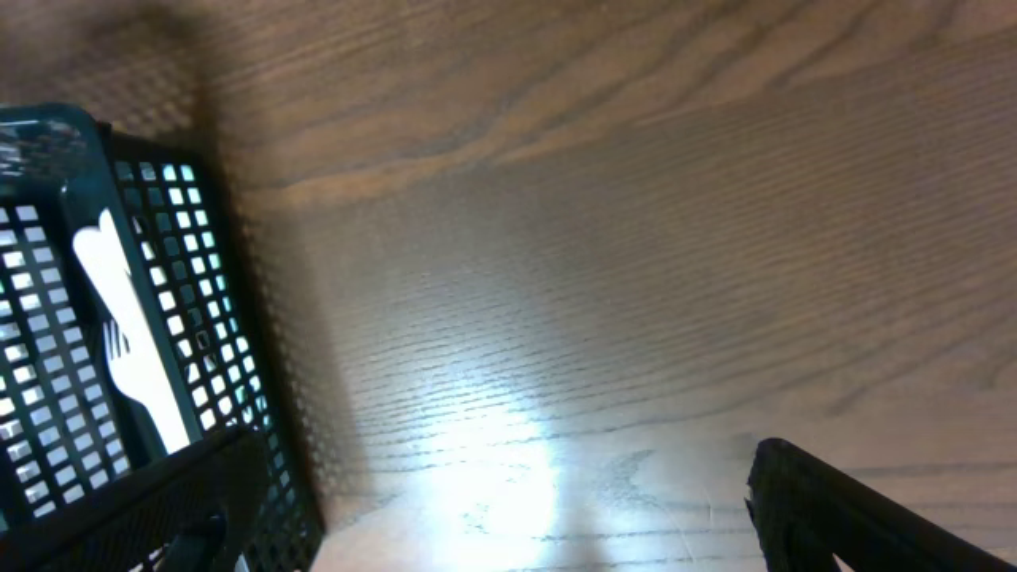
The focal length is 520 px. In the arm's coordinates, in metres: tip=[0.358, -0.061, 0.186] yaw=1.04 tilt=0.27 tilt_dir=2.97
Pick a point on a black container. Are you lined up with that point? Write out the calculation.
Black container: pixel (80, 436)
Spot straight below the gripper: (540, 285)
Error right in the picture ≈ -0.265 m
Error up in the picture ≈ -0.090 m
Picture right, in the arm's axes = (cos(yaw), sin(yaw)) = (cos(1.04), sin(1.04)) = (0.506, 0.862)
Picture up, in the arm's axes = (-sin(yaw), cos(yaw)) = (-0.862, 0.506)
Move = error right · picture right + error up · picture up = -0.265 · (0.506, 0.862) + (-0.090) · (-0.862, 0.506) = (-0.057, -0.274) m
Target = tip + move = (0.358, -0.061) + (-0.057, -0.274) = (0.301, -0.335) m
Length of the move = √((-0.057)² + (-0.274)²) = 0.280 m
Lined up (within 0.02 m)? 0.280 ≥ 0.02, so no
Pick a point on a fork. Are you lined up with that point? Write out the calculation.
Fork: pixel (139, 380)
Spot straight below the gripper: (540, 285)
Error right in the picture ≈ -0.247 m
Error up in the picture ≈ -0.064 m
Picture right, in the arm's axes = (cos(yaw), sin(yaw)) = (cos(1.04), sin(1.04)) = (0.506, 0.862)
Picture up, in the arm's axes = (-sin(yaw), cos(yaw)) = (-0.862, 0.506)
Move = error right · picture right + error up · picture up = -0.247 · (0.506, 0.862) + (-0.064) · (-0.862, 0.506) = (-0.070, -0.245) m
Target = tip + move = (0.358, -0.061) + (-0.070, -0.245) = (0.288, -0.306) m
Length of the move = √((-0.070)² + (-0.245)²) = 0.255 m
Lined up (within 0.02 m)? 0.255 ≥ 0.02, so no
